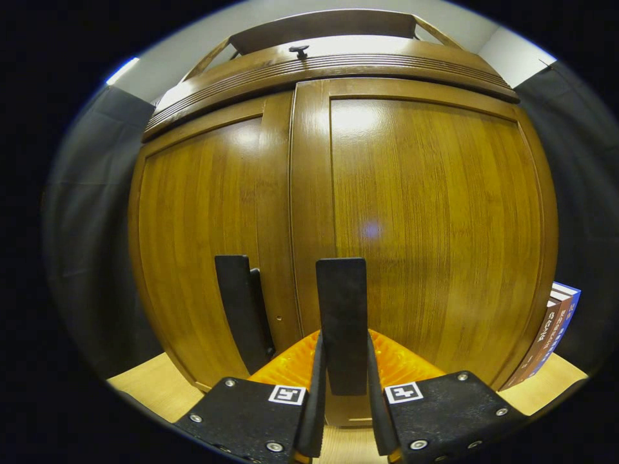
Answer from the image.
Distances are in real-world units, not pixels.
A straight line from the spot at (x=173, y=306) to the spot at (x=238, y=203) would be 19.5 cm long.
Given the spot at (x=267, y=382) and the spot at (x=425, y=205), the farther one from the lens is the spot at (x=425, y=205).
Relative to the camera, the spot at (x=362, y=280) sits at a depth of 12.0 cm.
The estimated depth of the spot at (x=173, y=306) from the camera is 23.0 cm.
